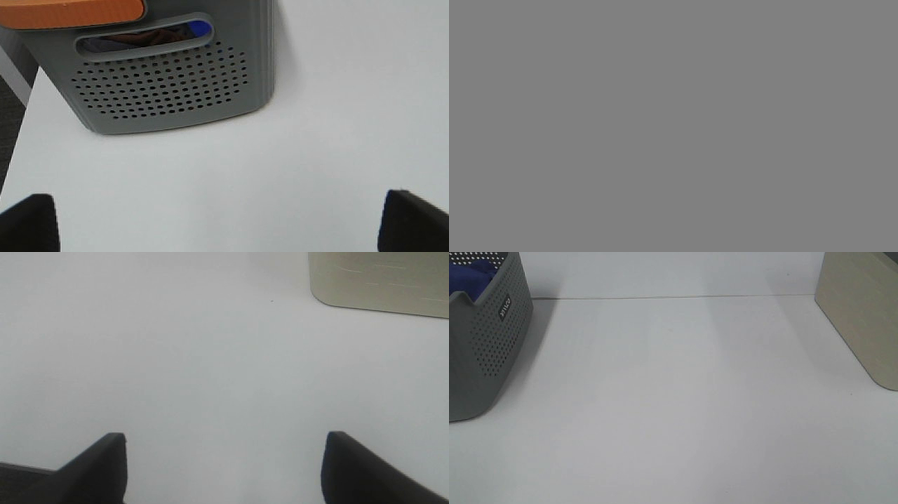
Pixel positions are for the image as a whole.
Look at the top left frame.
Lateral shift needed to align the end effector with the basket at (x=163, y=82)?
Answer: Left: 4.9 centimetres
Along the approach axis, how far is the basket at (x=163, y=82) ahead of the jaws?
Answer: 27.9 centimetres
